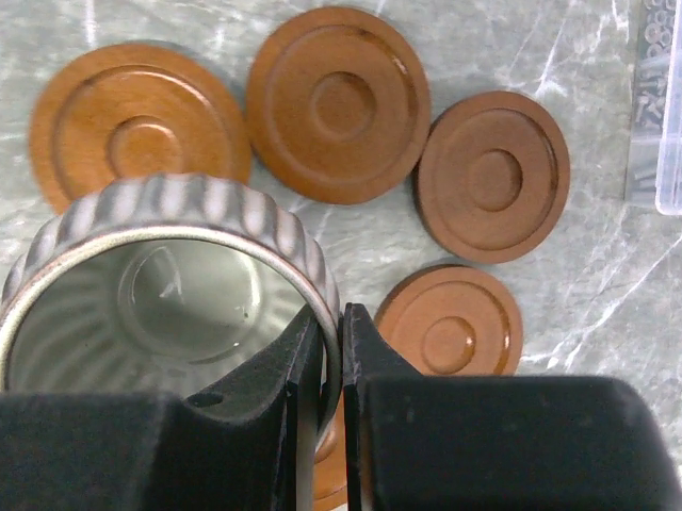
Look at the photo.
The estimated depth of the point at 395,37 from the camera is 263mm.
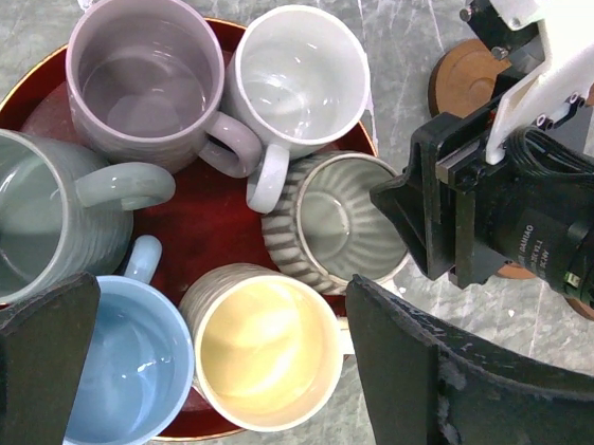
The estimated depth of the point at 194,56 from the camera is 294mm.
